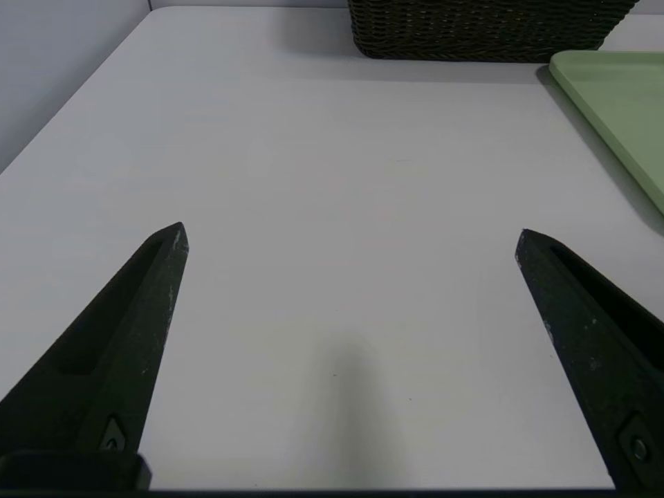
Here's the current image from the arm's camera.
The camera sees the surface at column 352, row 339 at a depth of 0.206 metres.
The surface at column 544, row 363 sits 0.200 metres from the camera.
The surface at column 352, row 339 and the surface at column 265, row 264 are 0.065 metres apart.
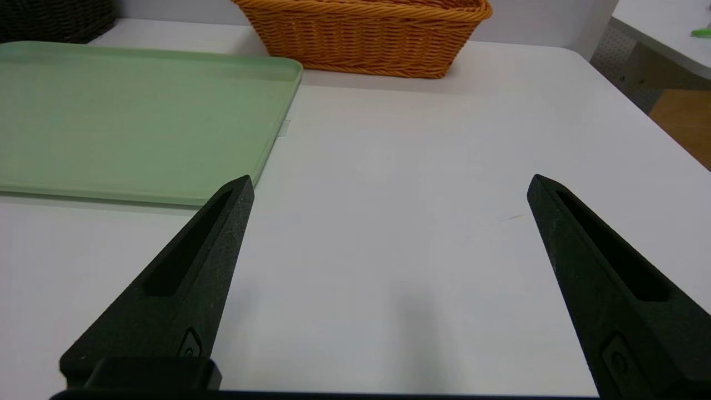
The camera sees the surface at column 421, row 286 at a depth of 0.219 metres.
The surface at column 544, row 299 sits 0.216 metres from the camera.
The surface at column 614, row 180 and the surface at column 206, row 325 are 0.347 metres apart.
